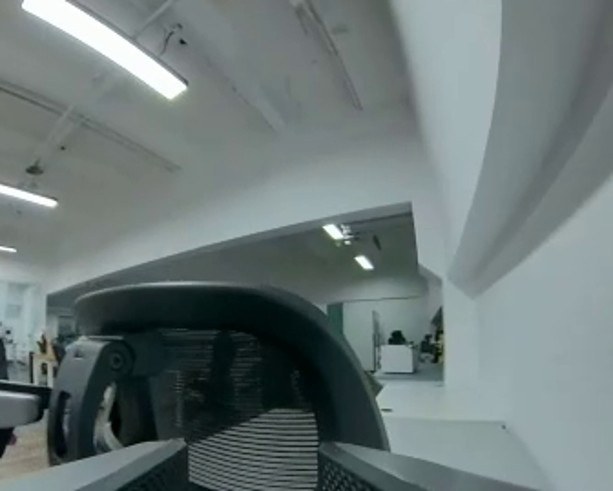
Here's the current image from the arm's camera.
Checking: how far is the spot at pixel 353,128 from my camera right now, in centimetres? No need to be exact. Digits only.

254

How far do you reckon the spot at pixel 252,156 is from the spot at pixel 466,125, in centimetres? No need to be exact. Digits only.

258

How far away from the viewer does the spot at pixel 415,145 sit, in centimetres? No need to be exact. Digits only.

224

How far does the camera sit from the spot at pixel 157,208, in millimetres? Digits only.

3509

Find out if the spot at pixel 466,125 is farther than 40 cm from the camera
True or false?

true

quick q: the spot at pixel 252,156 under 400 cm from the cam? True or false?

true

